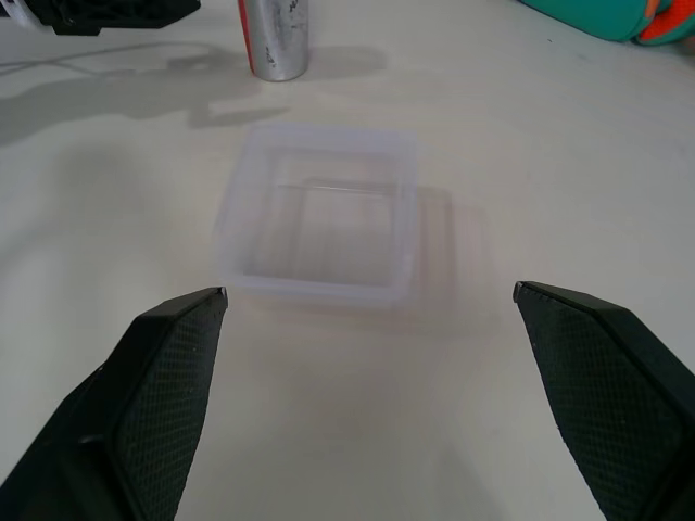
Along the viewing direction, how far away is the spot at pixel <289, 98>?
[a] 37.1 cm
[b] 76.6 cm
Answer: [a]
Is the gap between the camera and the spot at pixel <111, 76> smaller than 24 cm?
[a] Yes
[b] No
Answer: [b]
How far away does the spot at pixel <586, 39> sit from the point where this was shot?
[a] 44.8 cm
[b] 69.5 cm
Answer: [a]
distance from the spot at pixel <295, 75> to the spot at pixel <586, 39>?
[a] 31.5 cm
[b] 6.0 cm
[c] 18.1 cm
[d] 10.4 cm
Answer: [a]
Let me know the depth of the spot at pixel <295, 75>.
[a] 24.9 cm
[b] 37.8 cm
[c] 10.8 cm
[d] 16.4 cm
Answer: [b]
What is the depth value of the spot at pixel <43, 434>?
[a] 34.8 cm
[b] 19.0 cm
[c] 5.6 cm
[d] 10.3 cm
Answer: [c]
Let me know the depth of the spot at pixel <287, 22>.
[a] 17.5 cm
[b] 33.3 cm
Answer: [b]
